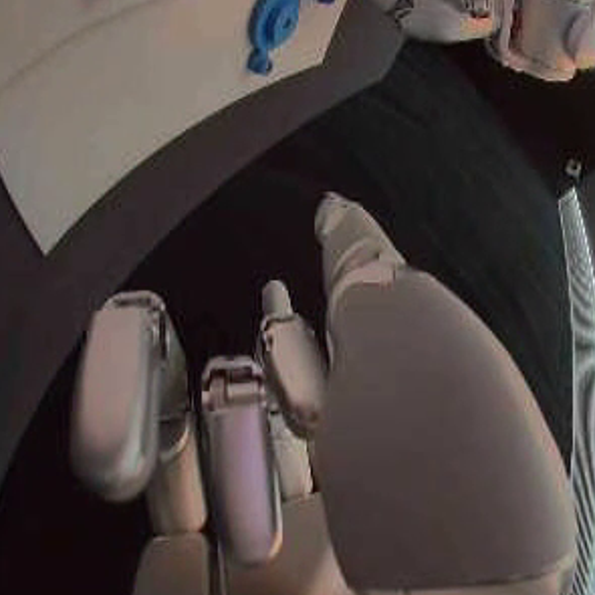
Q1. What depth would a depth sensor at the camera report for the spot at (214, 51)? I need it in centimetres.
A1. about 20.3 cm

Q2. Straight-line distance, the spot at (170, 154) to the spot at (287, 53)? I need it in centimetres.
A2. about 16.6 cm

Q3. Quick one: the spot at (224, 59) nearer the lens than the spot at (287, 53)? Answer yes or no.
A3. yes

Q4. Find the distance between the spot at (150, 148) and the camera. I need it in centimetres.
A4. about 21.5 cm

Q5. How far does the spot at (150, 148) sit from the spot at (174, 146)? I need it in centimetres.
A5. about 3.4 cm

Q6. depth from camera for the spot at (170, 154)
I need it in centimetres.
A6. about 24.7 cm

